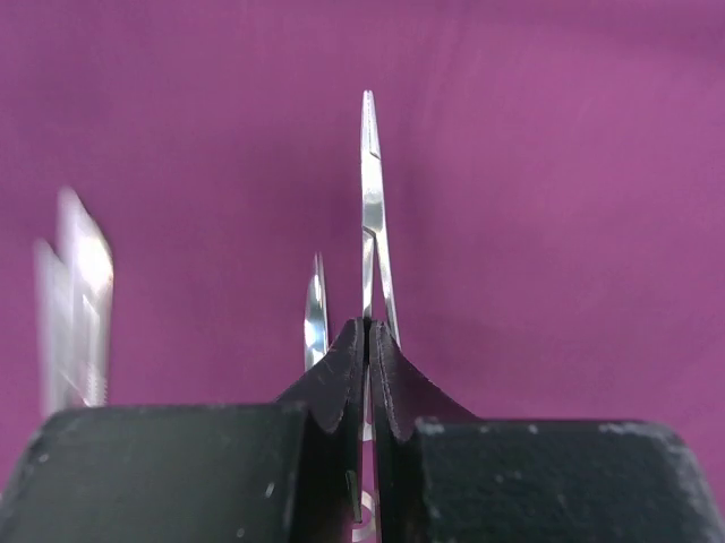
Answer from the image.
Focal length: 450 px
The z-distance from the camera to point (474, 181) is 175 mm.
The distance from the camera to point (655, 277) is 172 mm.
From the lens, point (376, 214) is about 167 mm away.
